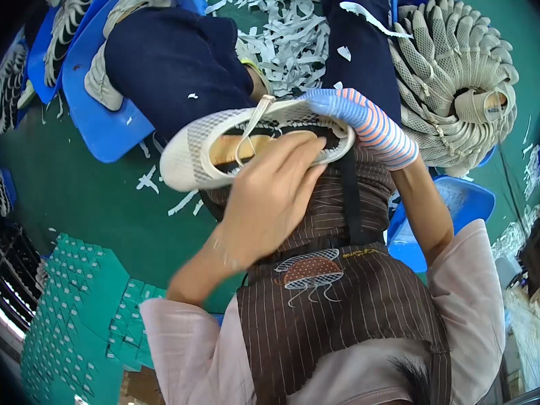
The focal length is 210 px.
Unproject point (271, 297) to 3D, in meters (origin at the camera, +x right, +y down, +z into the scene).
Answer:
(0.001, 0.105, 0.211)

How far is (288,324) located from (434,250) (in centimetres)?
27.0

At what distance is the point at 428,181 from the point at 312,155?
0.163m

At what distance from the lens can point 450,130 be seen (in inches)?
12.96

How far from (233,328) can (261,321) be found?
0.033 metres

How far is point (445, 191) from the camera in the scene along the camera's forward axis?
0.697m

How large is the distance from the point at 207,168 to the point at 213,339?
0.196 meters

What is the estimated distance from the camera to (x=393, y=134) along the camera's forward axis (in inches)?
6.90

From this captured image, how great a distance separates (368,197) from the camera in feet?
1.056

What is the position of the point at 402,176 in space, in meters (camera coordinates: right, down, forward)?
(0.166, -0.035, 0.222)

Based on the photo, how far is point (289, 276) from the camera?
0.763 ft

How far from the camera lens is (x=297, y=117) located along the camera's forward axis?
23.1 cm

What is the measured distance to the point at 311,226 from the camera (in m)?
0.290

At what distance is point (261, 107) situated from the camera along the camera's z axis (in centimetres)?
19.8

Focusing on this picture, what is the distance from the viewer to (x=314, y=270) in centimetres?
23.7

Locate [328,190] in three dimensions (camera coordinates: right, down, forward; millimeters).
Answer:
(89, -18, 305)
